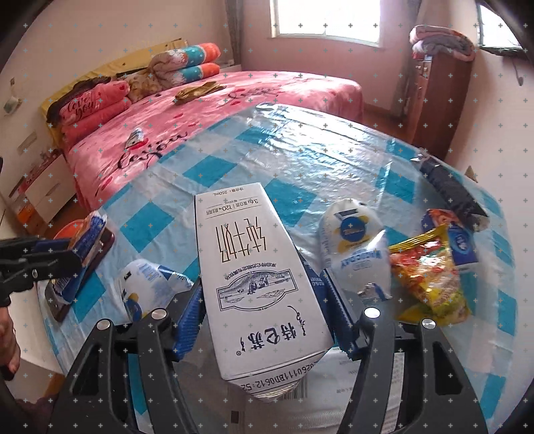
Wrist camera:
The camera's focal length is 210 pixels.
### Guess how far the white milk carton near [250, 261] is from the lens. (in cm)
10 cm

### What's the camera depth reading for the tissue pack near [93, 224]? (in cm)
11 cm

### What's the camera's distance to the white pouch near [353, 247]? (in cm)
15 cm

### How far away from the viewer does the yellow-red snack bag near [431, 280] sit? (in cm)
12 cm

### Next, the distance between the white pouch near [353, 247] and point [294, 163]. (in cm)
15 cm

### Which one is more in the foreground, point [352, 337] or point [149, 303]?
point [352, 337]

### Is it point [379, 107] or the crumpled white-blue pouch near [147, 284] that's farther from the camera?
point [379, 107]

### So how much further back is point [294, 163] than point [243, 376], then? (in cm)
20 cm

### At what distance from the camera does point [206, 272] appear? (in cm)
10 cm

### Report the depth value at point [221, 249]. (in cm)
11 cm

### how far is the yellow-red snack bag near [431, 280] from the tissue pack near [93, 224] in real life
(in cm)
25 cm

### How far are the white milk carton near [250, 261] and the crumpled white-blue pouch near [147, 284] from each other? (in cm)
9 cm

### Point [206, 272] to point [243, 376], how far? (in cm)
5 cm

